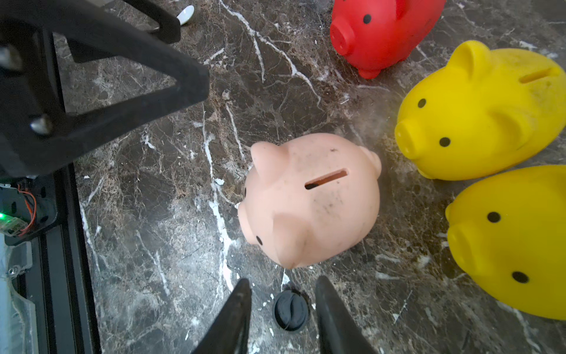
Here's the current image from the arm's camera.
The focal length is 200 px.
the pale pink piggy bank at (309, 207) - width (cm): 9.7
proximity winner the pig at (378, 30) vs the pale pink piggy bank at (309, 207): pale pink piggy bank
